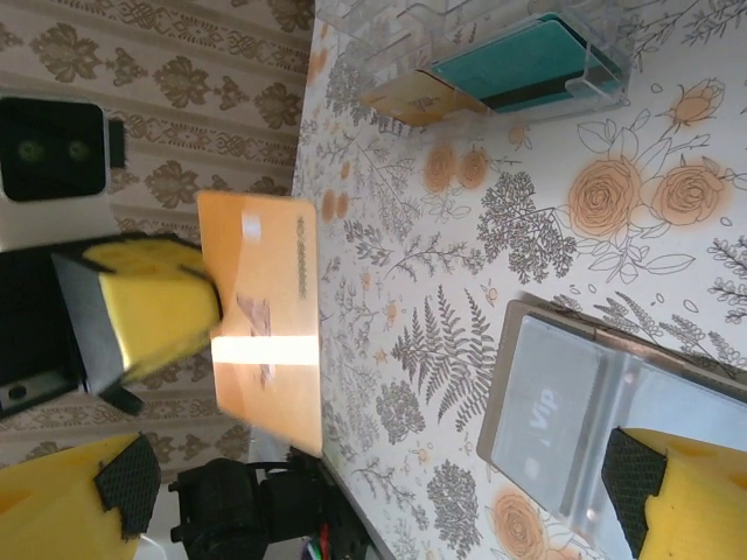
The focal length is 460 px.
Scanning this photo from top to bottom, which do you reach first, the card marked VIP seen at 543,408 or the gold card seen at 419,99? the gold card
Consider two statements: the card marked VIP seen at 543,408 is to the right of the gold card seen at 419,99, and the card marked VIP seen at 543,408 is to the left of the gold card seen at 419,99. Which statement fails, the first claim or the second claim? the second claim
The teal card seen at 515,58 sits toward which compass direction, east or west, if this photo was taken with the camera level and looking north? east
